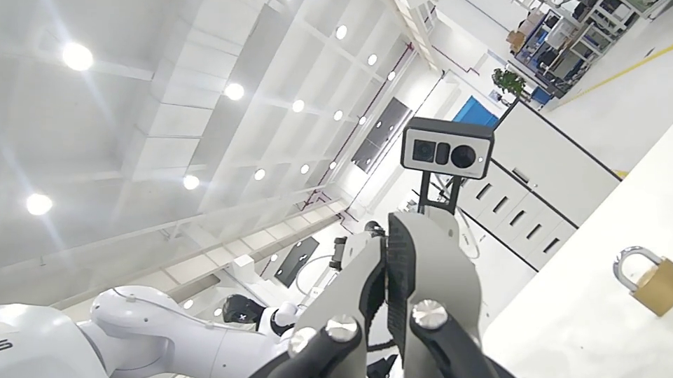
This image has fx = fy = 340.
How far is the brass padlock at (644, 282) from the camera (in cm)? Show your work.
True size ≈ 4.2 cm
Edge pixels: (633, 297), (663, 258)
Apparent size = √((663 − 633)² + (297 − 258)²) = 49 px
Distance = focal length × true size / apparent size = 340 × 4.2 / 49 = 29.1 cm
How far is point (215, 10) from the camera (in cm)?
305.5
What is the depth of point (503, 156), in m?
1.910
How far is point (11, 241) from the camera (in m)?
2.914
